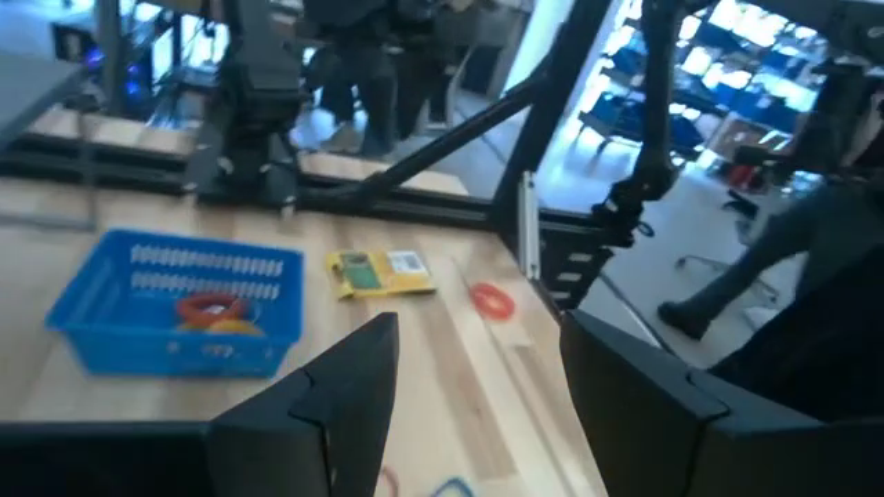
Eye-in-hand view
How far laterally do the gripper fingers have to travel to be aligned with the blue bin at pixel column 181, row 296?
a: left: 10 inches
b: right: 10 inches
a
In the direction the gripper is pointing, how far off is the blue bin?
a: 10 inches
b: 17 inches
a
